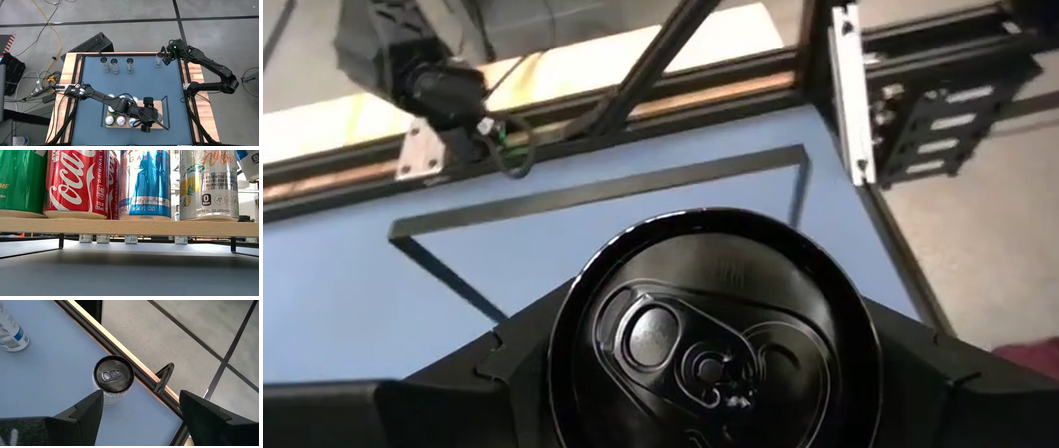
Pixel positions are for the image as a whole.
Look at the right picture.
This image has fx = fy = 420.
Estimate the distance between the camera and the black-topped can @ 712,332.
80 millimetres
Quick one: depth of the point at 688,55?
492 millimetres
How far into the scene is the point at 591,377, counting from the camera?
81 millimetres
From where this photo was taken, how far away is the point at 753,348?
79 millimetres
The point at 667,249 vs the point at 974,308: is the first one farther from the camera? (yes/no)
no
need distance the black-topped can @ 712,332 to the point at 688,55
467 millimetres
